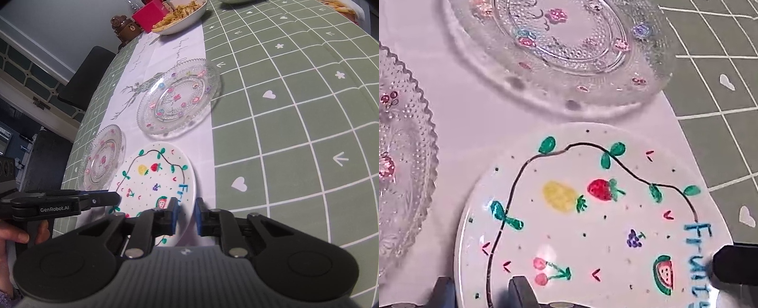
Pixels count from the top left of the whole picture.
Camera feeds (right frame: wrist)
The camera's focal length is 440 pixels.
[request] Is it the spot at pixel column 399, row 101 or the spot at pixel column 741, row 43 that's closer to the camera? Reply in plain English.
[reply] Of the two, the spot at pixel column 399, row 101 and the spot at pixel column 741, row 43, the one nearest the camera is the spot at pixel column 399, row 101.
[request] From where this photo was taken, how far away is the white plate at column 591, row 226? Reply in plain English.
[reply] The white plate at column 591, row 226 has a depth from the camera of 20 cm.
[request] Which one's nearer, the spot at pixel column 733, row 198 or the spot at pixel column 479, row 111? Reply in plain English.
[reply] Comparing the spot at pixel column 733, row 198 and the spot at pixel column 479, row 111, the smaller distance from the camera belongs to the spot at pixel column 479, row 111.
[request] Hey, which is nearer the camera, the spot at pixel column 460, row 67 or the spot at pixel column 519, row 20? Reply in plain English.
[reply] Depth-wise, of the spot at pixel column 460, row 67 and the spot at pixel column 519, row 20, the nearer is the spot at pixel column 460, row 67.
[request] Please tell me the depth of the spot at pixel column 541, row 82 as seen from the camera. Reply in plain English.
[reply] Looking through the camera, the spot at pixel column 541, row 82 is about 24 cm away.
